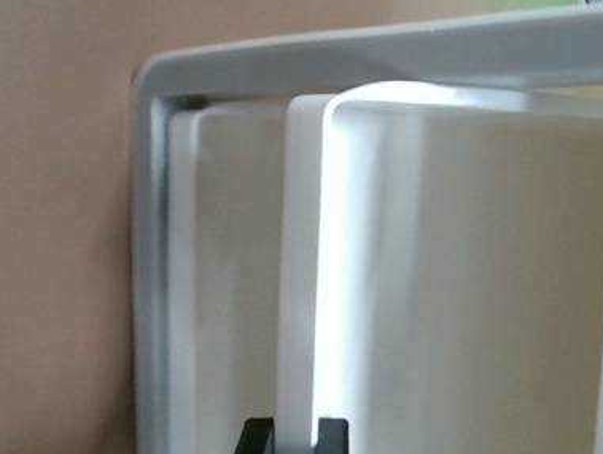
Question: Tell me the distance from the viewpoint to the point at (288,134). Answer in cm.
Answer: 14.1 centimeters

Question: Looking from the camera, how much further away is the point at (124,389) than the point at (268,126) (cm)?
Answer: 3.2 centimeters

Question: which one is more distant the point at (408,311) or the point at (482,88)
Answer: The point at (408,311)

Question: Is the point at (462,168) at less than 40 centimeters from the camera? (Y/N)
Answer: Y

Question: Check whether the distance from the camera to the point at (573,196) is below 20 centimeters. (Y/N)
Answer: Y

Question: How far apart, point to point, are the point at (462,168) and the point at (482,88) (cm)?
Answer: 3.5 centimeters

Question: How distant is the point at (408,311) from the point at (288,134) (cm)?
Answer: 6.9 centimeters

